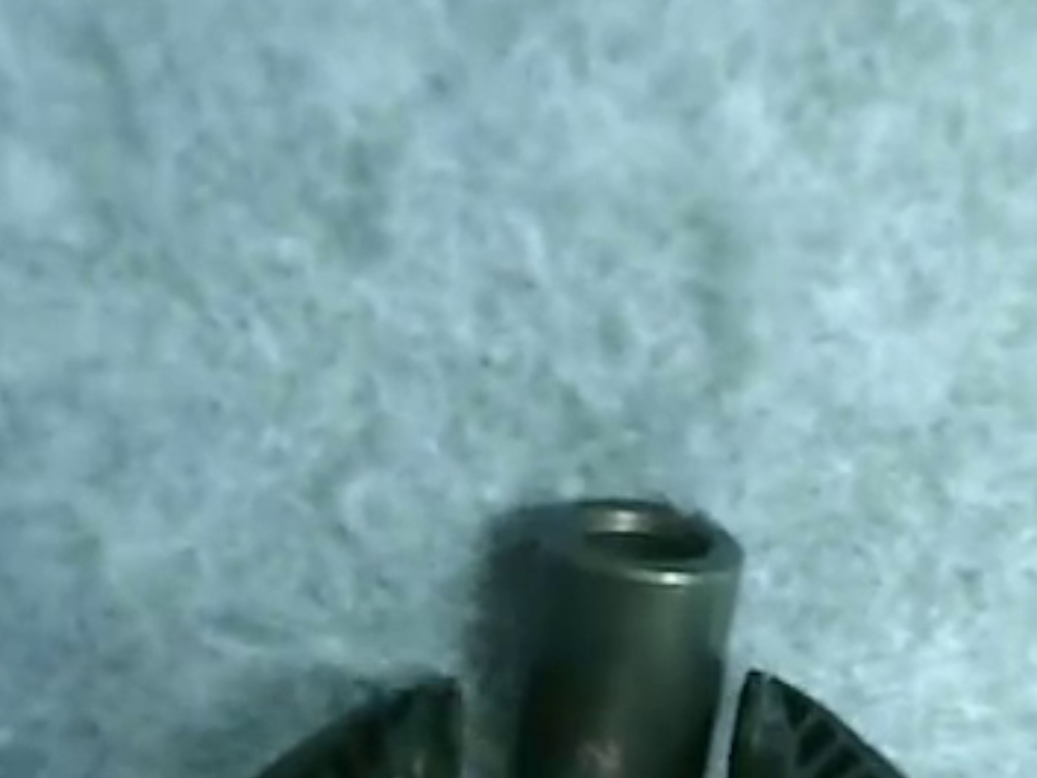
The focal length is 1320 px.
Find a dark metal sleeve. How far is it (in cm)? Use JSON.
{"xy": [633, 588], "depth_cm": 10.7}
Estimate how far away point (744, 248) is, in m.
0.116
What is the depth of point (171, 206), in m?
0.112
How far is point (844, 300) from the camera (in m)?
0.118
